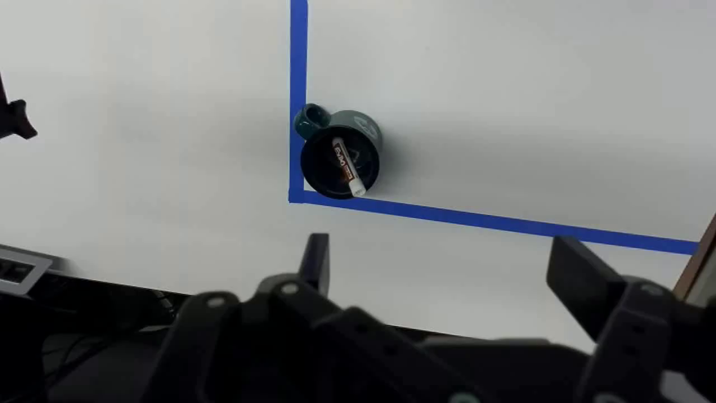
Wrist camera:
Q: Out of pixel (204, 279) and pixel (366, 183), which is closer in?
A: Pixel (366, 183)
Q: Please report the distance between the lens and the dark blue-green mug near (316, 173).
A: 55.5 cm
Q: What's the distance to the marker near (347, 168) from the camera position?
A: 53.8 cm
Q: What's the depth of pixel (351, 177) in this frame?
A: 53.0 cm
Q: Determine whether pixel (358, 229) or pixel (281, 31) is closer to the camera.
A: Pixel (281, 31)
